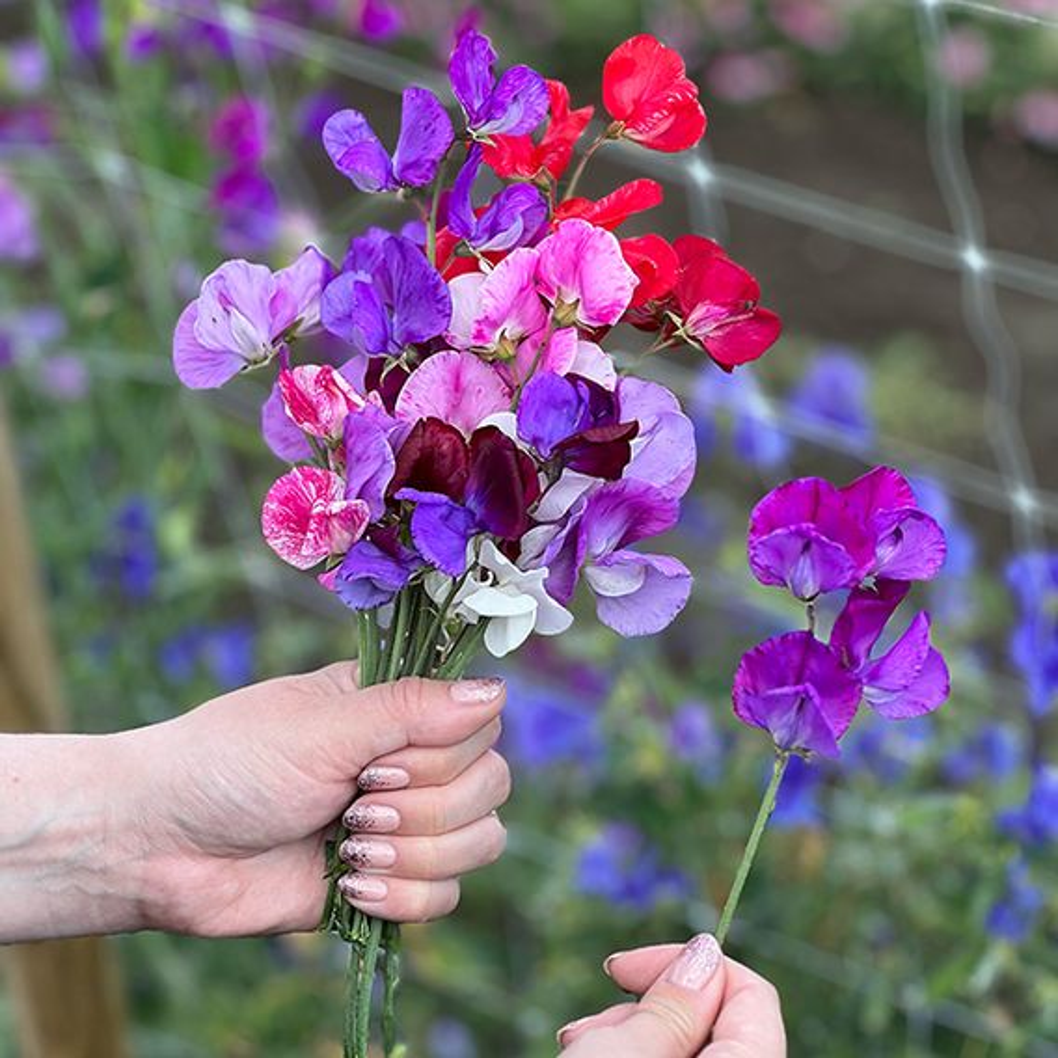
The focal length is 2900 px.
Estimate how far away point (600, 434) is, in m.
0.831
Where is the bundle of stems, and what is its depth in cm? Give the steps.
Location: (380, 664)
Opposite edges: (351, 1055), (421, 585)
Size in the image = √((421 - 351)² + (1055 - 585)²) = 475 px
Real size ≈ 15.0 cm
Distance from the camera = focal length · real size / size in the image = 2900 · 15.0 / 475 = 91.6 cm
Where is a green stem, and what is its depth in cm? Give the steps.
Location: (753, 844)
Opposite edges: (718, 943), (785, 751)
Size in the image = √((785 - 718)² + (943 - 751)²) = 203 px
Real size ≈ 6.1 cm
Distance from the camera = focal length · real size / size in the image = 2900 · 6.1 / 203 = 87.1 cm
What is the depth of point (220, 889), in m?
1.070
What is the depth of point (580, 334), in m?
0.865
